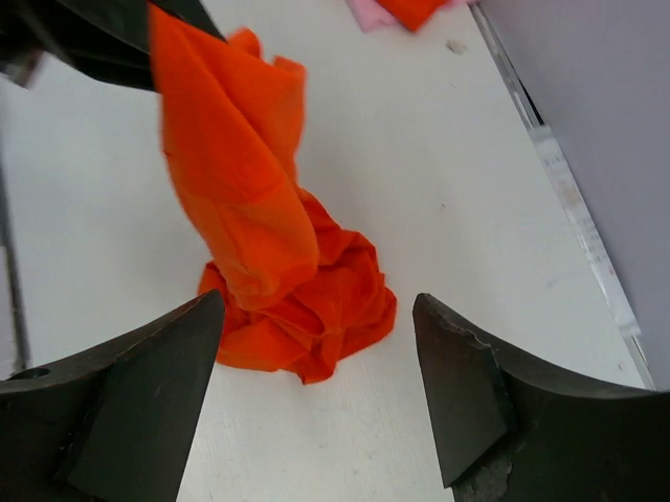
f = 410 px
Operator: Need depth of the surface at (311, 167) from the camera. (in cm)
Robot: 55.1cm
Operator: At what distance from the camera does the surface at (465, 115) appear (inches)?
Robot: 23.4in
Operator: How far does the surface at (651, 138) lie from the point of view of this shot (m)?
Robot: 0.469m
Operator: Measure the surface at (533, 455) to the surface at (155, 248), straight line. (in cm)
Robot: 50.8cm
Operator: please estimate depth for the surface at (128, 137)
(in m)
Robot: 0.537m
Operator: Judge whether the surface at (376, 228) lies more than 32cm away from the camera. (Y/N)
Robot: Y
